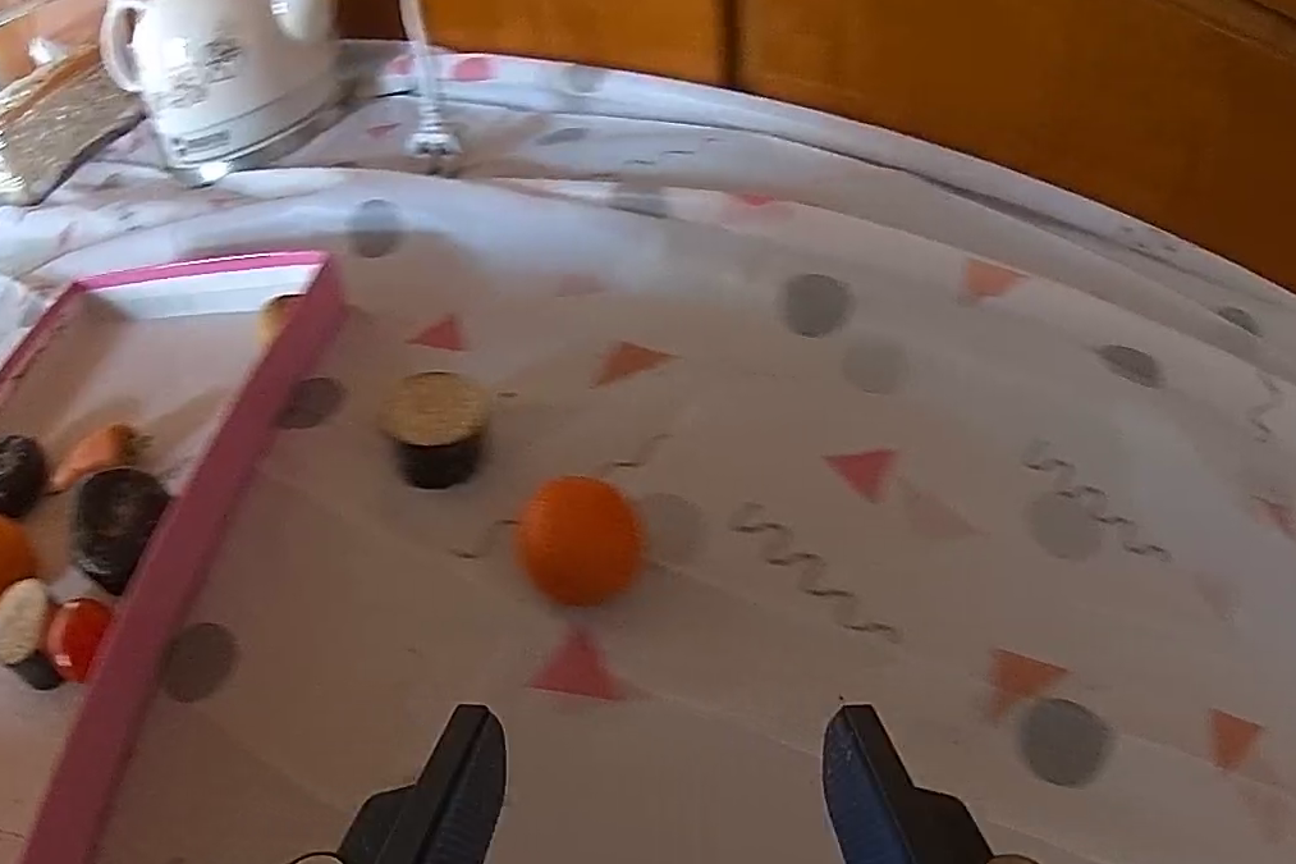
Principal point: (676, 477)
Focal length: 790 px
1. Report x, y, z in inches for the white kettle, relative to the camera, with axes x right, y down, z forward.
-11.4, -11.8, 15.8
